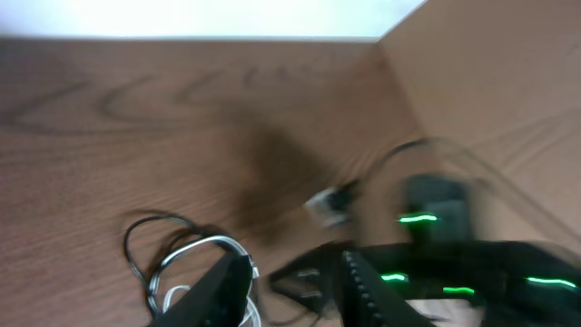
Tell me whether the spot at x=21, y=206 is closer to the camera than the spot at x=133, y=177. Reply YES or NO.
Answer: YES
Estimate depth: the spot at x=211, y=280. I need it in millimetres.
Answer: roughly 73 millimeters
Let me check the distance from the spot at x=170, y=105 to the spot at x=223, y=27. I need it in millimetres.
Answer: roughly 180 millimeters
